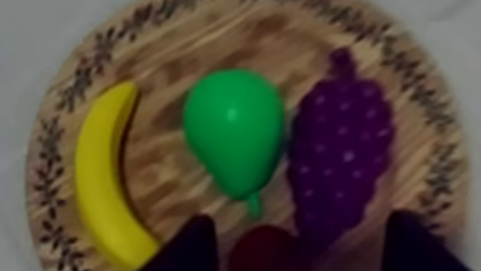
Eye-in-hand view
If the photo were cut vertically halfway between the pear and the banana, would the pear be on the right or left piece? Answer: right
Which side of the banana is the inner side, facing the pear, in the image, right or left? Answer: right
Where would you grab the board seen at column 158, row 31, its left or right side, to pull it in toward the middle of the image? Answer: right
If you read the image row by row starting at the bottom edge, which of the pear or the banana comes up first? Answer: the banana
